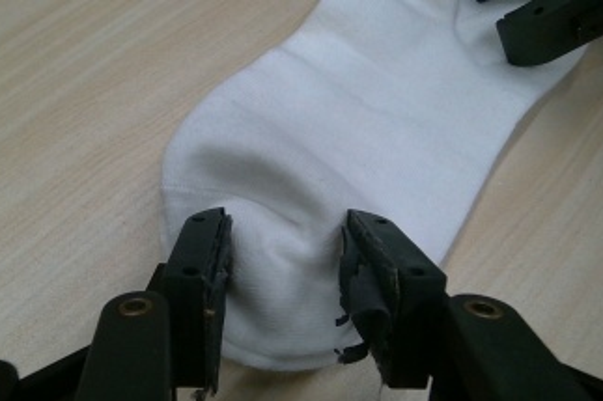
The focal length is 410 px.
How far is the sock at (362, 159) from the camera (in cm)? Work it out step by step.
Physical size ≈ 8.2 cm
Endpoints: (261, 58), (449, 245)
Apparent size = √((449 − 261)² + (245 − 58)²) = 265 px
Distance = focal length × physical size / apparent size = 410 × 8.2 / 265 = 12.7 cm
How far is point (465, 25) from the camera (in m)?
0.156
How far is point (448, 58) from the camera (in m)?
0.147
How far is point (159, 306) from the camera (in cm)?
6.5
